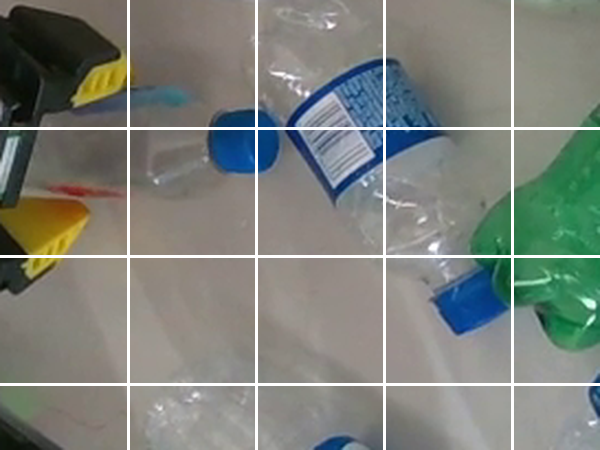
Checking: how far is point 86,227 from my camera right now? about 49.8 cm
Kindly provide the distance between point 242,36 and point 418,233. about 16.1 cm
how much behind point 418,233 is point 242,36 about 9.9 cm
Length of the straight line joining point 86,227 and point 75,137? about 6.5 cm
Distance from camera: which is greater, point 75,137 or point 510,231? point 75,137
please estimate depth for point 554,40 about 37.2 cm
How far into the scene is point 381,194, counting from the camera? about 35.1 cm
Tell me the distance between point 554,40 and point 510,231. about 9.6 cm
